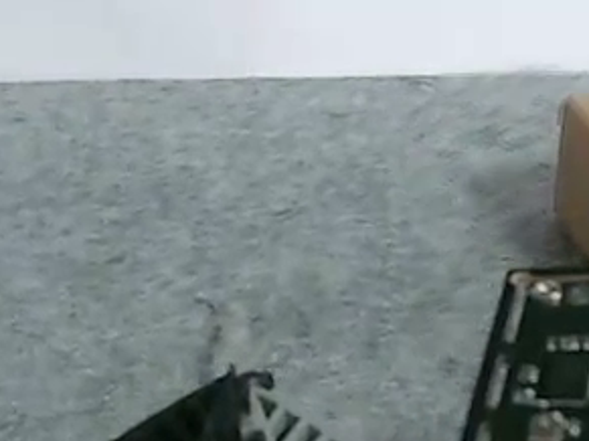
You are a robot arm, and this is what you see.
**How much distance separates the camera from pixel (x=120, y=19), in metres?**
It's 0.439 metres away.

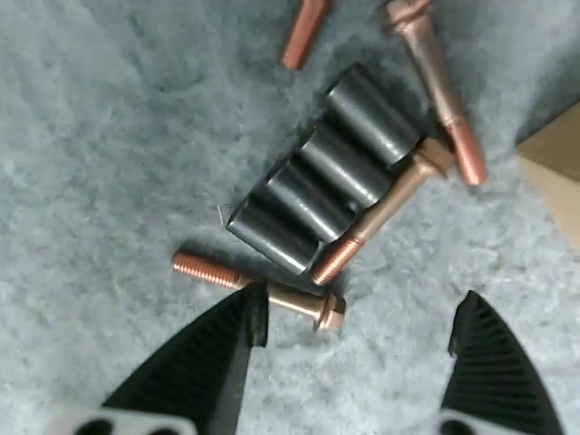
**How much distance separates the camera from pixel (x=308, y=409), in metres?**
It's 0.206 metres away.

